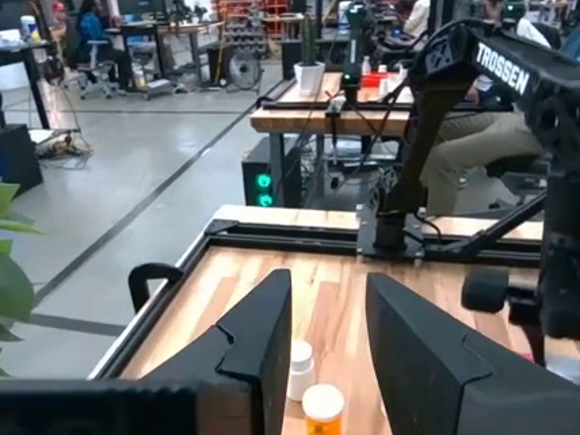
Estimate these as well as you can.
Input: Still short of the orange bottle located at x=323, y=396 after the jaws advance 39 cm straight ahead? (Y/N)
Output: N
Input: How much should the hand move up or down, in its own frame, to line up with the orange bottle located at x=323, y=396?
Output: down by 29.6 cm
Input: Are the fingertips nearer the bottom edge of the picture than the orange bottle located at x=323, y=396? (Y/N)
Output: N
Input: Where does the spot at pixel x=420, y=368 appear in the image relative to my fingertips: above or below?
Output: below
